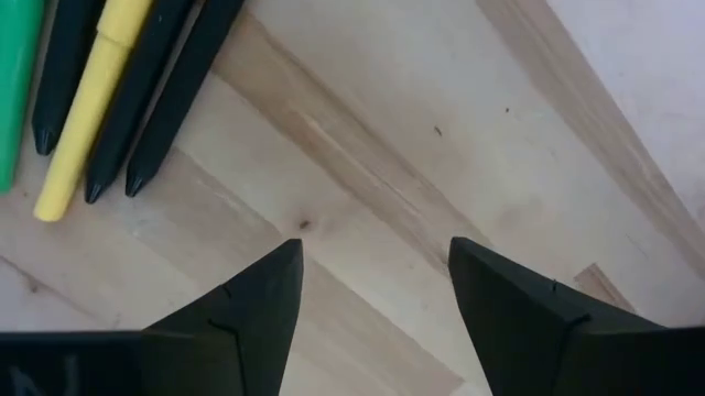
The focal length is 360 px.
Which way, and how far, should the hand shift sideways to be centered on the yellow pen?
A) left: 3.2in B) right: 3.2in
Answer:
A)
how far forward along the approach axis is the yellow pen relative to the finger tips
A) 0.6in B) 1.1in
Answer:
B)
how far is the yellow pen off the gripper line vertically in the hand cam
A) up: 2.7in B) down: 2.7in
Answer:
A)
